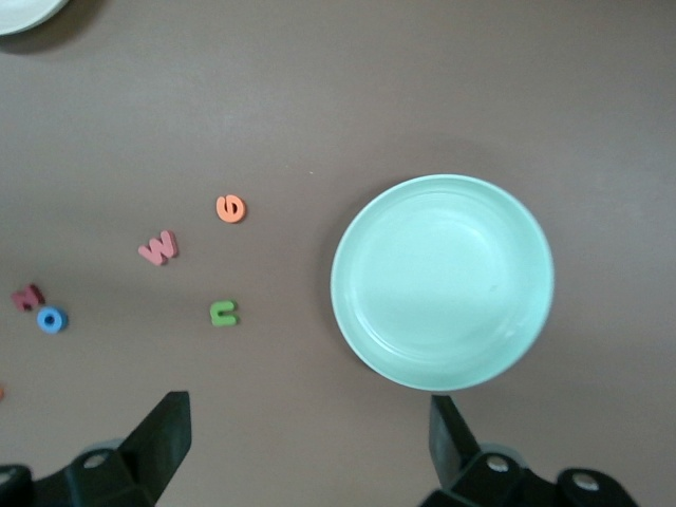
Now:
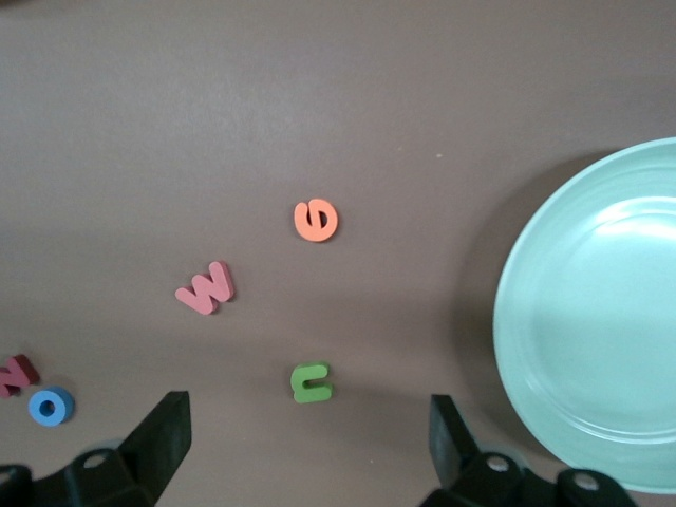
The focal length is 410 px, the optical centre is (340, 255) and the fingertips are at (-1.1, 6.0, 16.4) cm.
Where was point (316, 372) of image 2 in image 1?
[226, 306]
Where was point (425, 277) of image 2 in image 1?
[298, 250]
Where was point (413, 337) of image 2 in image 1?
[289, 288]
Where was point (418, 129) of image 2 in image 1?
[299, 154]
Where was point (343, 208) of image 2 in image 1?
[249, 202]
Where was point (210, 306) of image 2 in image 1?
[160, 260]
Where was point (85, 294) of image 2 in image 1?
[77, 245]
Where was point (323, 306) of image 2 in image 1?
[233, 264]
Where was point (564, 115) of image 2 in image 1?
[387, 152]
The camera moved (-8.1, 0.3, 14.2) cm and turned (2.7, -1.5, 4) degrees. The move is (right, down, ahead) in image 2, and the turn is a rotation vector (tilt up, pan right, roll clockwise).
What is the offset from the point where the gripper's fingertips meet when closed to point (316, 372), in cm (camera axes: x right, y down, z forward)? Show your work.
Same point in image 1: (226, 306)
Lens distortion: small
Without the rotation = (226, 306) rotated by (-2.7, 1.5, -4) degrees = (241, 333)
Parallax in x = 241 - 316 = -75 px
Pixels from centre = 241 - 340 = -99 px
Depth = (focal length × move right - pixels from centre × move ahead) / parallax = (410 × (-8.1) - (-99) × 14.2) / (-75) = (-3321 - (-1405.8)) / (-75) = -1915.2 / (-75) = 25.5 cm
Right of the camera = (x - centre x) × depth / focal length = (316 - 340) × 25.5 / 410 = -1.5 cm
Down from the camera = (y - centre y) × depth / focal length = (372 - 255) × 25.5 / 410 = 7.3 cm
From the fingertips = (right, down, depth) - fingertips = (-1.5, 7.3, 25.5) - (-1.1, 6.0, 16.4) = (-0.4, 1.3, 9.1) cm
If I closed now, would that point be between the fingertips? no
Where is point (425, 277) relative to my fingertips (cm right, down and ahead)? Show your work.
Same point in image 1: (298, 250)
Lens distortion: small
Without the rotation = (298, 250) rotated by (-2.7, 1.5, -4) degrees = (309, 272)
Parallax in x = 309 - 425 = -116 px
Pixels from centre = 309 - 340 = -31 px
Depth = (focal length × move right - pixels from centre × move ahead) / parallax = (410 × (-8.1) - (-31) × 14.2) / (-116) = (-3321 - (-440.2)) / (-116) = -2880.8 / (-116) = 24.8 cm
Right of the camera = (x - centre x) × depth / focal length = (425 - 340) × 24.8 / 410 = 5.1 cm
Down from the camera = (y - centre y) × depth / focal length = (277 - 255) × 24.8 / 410 = 1.3 cm
From the fingertips = (right, down, depth) - fingertips = (5.1, 1.3, 24.8) - (-1.1, 6.0, 16.4) = (6.2, -4.7, 8.4) cm
If I closed now, would that point be between the fingertips? no
